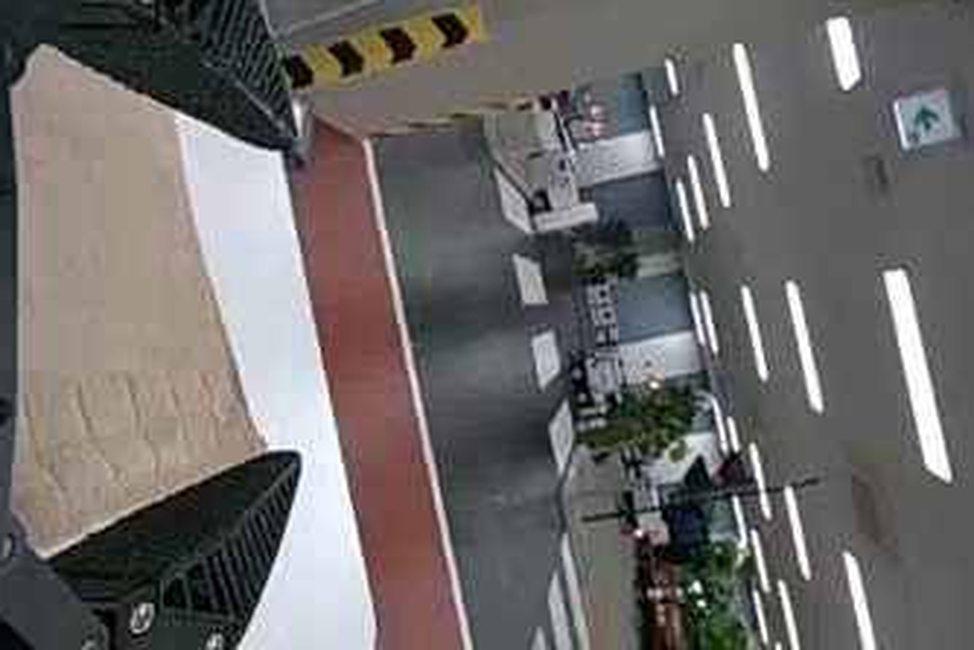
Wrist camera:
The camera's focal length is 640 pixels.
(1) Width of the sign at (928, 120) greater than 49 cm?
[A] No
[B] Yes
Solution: A
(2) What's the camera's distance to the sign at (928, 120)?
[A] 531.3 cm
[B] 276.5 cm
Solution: B
